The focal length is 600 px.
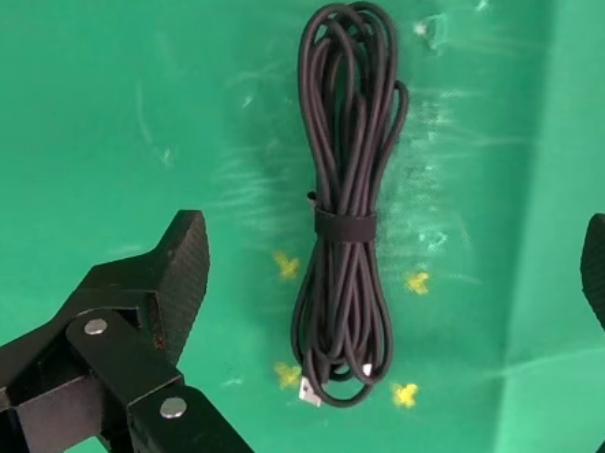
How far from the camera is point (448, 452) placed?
318 millimetres

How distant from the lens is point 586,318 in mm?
280

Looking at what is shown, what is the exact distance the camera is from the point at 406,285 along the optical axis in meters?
0.293

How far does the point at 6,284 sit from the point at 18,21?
0.458 ft

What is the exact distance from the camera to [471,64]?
0.255 metres

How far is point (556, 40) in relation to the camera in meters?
0.245

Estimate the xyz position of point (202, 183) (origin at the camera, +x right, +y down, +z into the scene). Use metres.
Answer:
(-0.048, -0.022, 0.299)

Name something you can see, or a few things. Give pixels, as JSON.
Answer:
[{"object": "data cable", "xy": [344, 210]}]

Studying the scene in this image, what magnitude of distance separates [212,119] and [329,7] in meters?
0.079

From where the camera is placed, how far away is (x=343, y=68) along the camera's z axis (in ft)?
0.860

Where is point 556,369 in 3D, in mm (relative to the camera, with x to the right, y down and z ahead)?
(128, 72, 291)

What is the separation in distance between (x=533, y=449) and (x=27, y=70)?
32.1 centimetres

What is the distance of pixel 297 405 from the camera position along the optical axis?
0.326m

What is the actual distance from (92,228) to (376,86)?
6.51 inches

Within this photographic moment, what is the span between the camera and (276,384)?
1.066 feet
